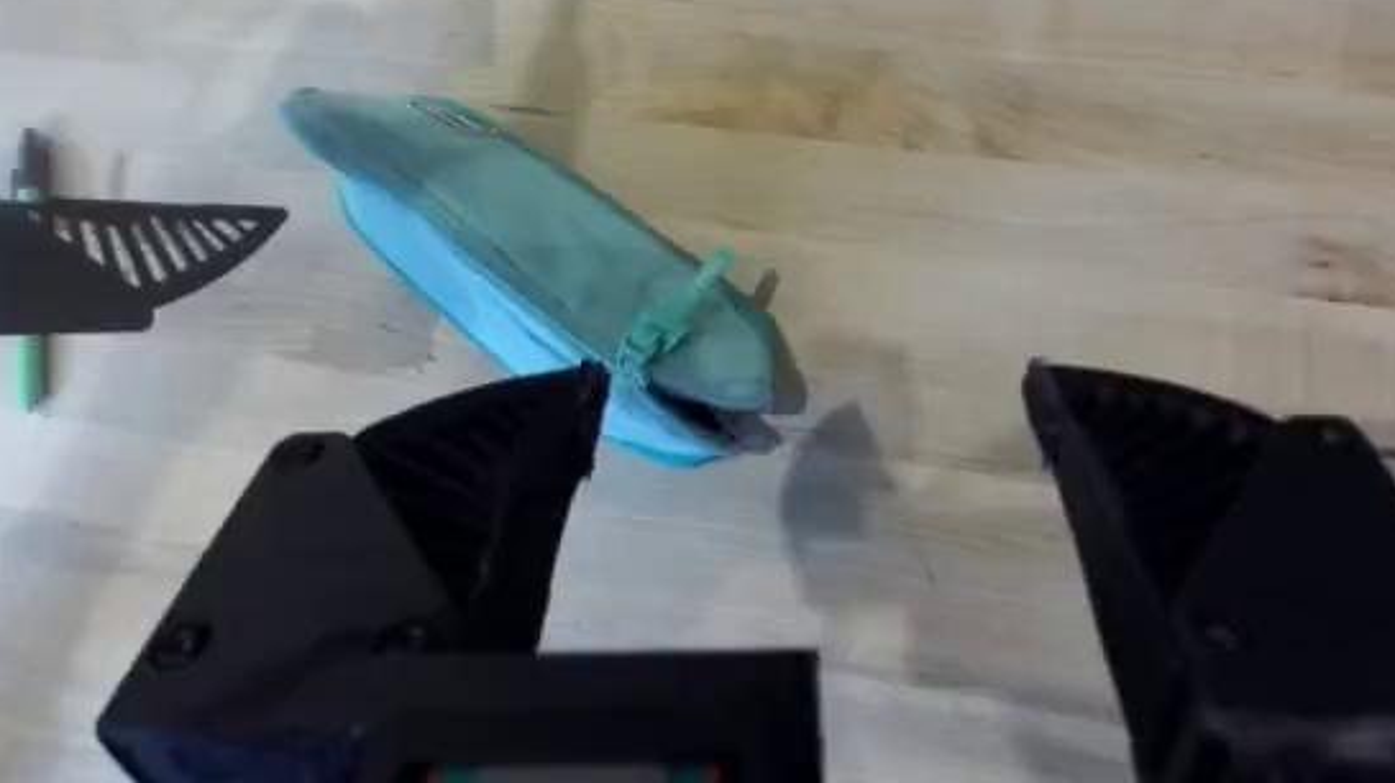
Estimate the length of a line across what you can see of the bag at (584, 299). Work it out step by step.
Actual size ≈ 22.0 cm
Opposite edges: (303, 145), (793, 413)
Size in the image = √((793 − 303)² + (413 − 145)²) = 559 px
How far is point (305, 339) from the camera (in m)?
0.45
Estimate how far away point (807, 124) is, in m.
0.43
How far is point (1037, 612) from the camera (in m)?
0.38
